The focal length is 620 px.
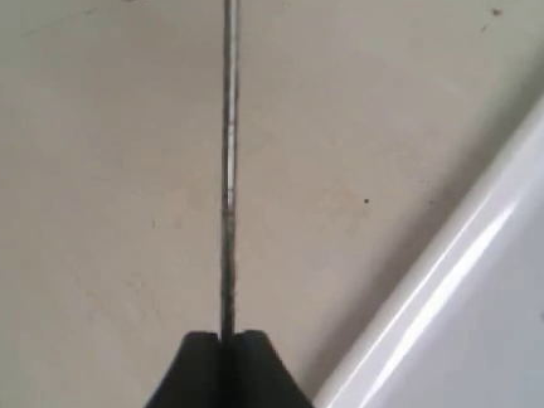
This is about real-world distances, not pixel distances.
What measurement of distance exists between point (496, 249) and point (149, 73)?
218 millimetres

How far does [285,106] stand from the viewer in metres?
0.297

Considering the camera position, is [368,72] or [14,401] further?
[14,401]

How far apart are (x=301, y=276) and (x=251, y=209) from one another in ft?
0.141

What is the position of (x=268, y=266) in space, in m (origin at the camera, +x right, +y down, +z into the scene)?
(-0.001, 0.028, 0.281)

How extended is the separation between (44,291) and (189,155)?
12.6 cm

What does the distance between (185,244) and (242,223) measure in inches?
1.39

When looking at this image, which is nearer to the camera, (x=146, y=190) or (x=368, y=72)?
(x=368, y=72)

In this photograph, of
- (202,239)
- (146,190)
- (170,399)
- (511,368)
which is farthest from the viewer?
(146,190)

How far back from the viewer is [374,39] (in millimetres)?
280

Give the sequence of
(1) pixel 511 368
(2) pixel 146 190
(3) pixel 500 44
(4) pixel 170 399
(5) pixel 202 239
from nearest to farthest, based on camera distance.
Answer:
(4) pixel 170 399 < (1) pixel 511 368 < (3) pixel 500 44 < (5) pixel 202 239 < (2) pixel 146 190

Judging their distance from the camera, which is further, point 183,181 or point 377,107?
point 183,181

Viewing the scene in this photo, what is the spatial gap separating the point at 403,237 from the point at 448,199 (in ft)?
0.073

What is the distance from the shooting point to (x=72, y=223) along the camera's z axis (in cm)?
36.1

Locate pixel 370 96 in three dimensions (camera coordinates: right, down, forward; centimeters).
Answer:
(4.2, -4.7, 27.4)

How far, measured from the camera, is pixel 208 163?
0.315m

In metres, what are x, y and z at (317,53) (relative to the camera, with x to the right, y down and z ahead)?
(0.021, -0.071, 0.295)

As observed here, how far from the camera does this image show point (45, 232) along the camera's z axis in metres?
0.373

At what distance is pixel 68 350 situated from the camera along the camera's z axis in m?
0.337

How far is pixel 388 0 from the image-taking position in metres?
0.281

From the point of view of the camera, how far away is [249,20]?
32.3cm

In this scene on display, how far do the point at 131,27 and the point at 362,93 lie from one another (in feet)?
0.557

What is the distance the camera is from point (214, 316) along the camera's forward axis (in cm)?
29.0
